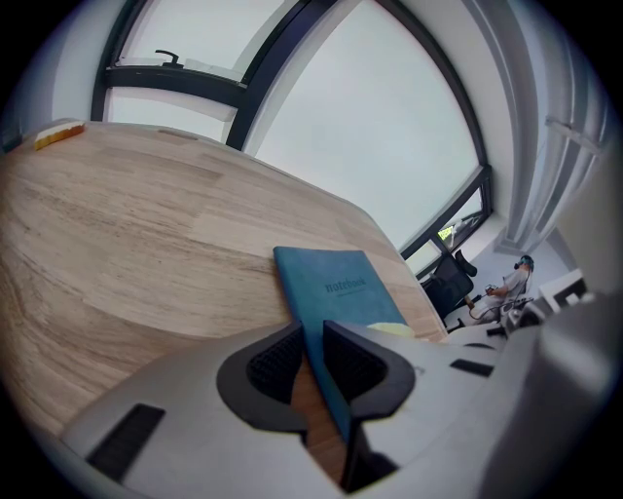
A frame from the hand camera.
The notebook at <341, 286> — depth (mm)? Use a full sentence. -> The z-distance from the camera to the notebook at <341, 286> is 156 millimetres.
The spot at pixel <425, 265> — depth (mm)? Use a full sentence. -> The z-distance from the camera to the spot at pixel <425, 265> is 1723 millimetres.
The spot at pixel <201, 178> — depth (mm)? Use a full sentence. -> The z-distance from the camera to the spot at pixel <201, 178> is 172 millimetres.
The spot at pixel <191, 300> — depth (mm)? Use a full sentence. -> The z-distance from the camera to the spot at pixel <191, 300> is 81 millimetres.
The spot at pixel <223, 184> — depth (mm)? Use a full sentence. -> The z-distance from the camera to the spot at pixel <223, 184> is 190 millimetres.
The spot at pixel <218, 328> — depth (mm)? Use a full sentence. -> The z-distance from the camera to the spot at pixel <218, 328> is 80 millimetres.
